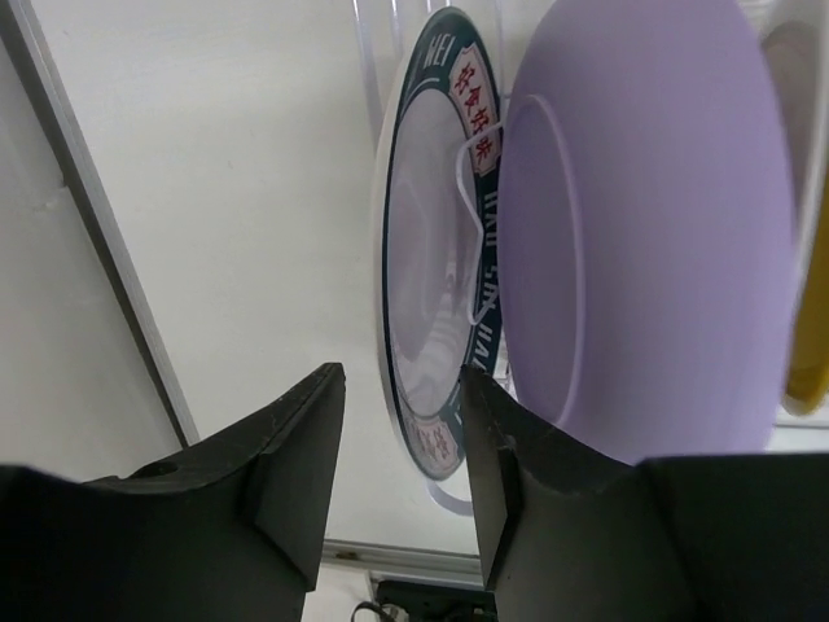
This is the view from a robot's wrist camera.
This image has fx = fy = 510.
[request] How far do the fingertips need to slide left or right to match up with the lavender plate at pixel [648, 233]? I need it in mm.
[reply] Right: 57 mm.
